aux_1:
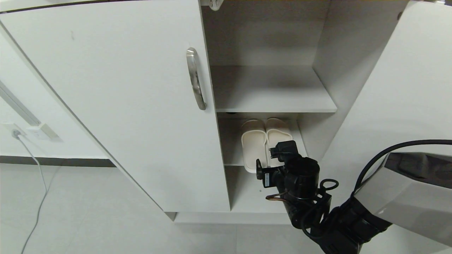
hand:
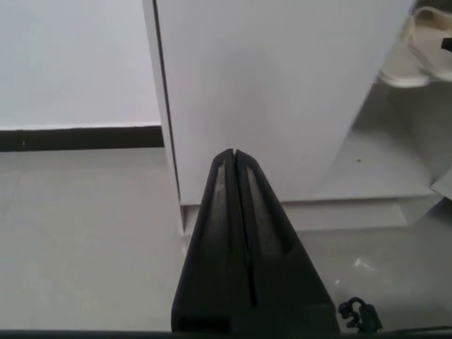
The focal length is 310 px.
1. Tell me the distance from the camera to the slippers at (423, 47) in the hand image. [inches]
14.6 inches
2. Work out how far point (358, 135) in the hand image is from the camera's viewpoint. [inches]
20.0 inches
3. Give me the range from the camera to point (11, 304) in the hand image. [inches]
17.1 inches
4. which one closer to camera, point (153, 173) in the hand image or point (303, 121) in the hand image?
point (303, 121) in the hand image
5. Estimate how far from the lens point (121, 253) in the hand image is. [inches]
19.4 inches
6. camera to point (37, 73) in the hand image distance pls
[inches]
18.8 inches
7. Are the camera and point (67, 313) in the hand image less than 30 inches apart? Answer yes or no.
yes
